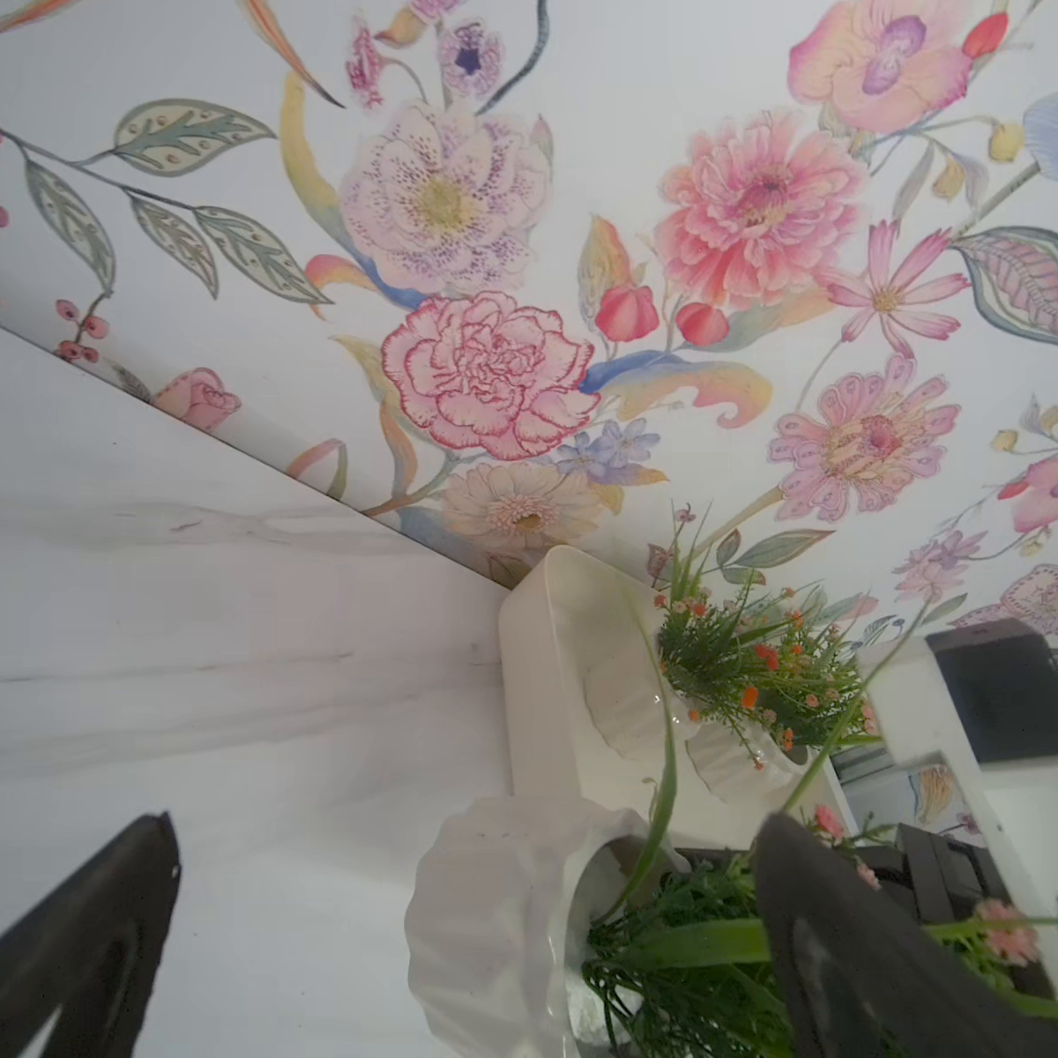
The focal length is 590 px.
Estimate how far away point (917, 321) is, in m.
0.40
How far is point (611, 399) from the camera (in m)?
0.44
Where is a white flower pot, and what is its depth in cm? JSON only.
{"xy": [718, 755], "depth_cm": 56.3}
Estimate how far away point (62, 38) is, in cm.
30.2
